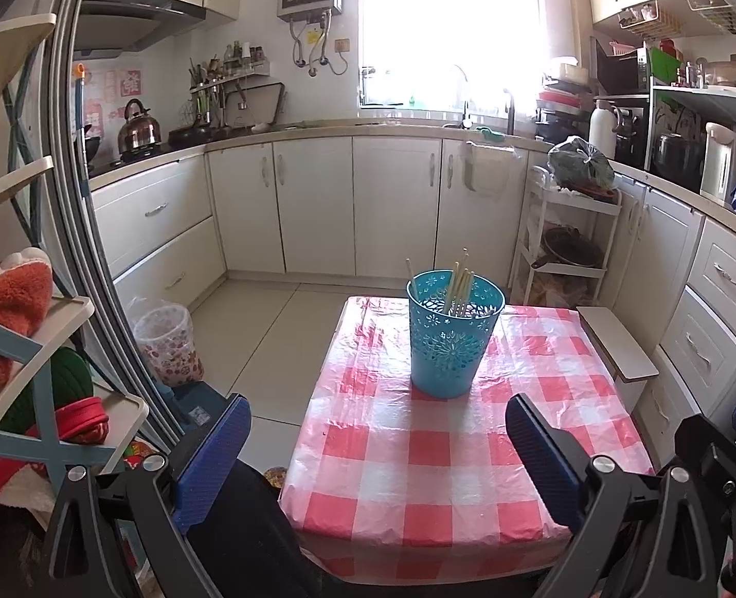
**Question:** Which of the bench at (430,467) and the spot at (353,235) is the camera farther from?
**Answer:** The spot at (353,235) is more distant.

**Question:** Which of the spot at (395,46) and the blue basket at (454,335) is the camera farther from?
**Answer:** The spot at (395,46) is more distant.

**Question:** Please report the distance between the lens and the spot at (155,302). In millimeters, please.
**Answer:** Roughly 974mm.

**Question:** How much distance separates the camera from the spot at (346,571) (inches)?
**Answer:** I'd estimate 12.0in.

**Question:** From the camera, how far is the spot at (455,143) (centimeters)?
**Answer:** I'd estimate 114.4cm.

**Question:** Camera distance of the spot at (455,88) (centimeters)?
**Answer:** It's about 148.8cm away.

